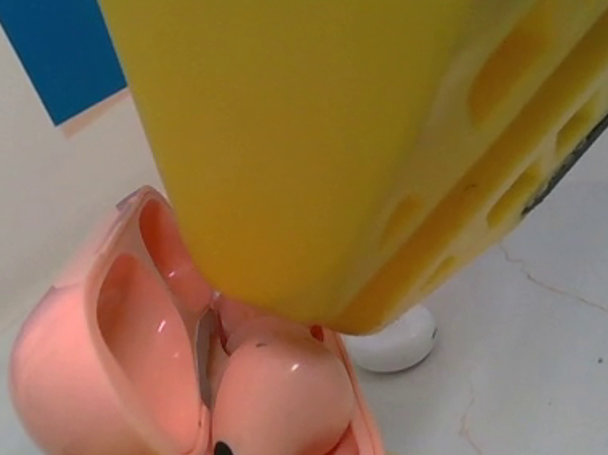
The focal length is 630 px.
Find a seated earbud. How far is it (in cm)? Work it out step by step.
Pixel: (283, 404)
Endpoints: (212, 410), (353, 406)
Size in the image = √((353 - 212)² + (410 - 406)²) = 141 px
Physical size ≈ 1.6 cm
Depth = focal length · physical size / size in the image = 630 · 1.6 / 141 = 7.1 cm
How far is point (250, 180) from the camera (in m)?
0.051
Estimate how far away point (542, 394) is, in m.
0.288
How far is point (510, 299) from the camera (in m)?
0.355
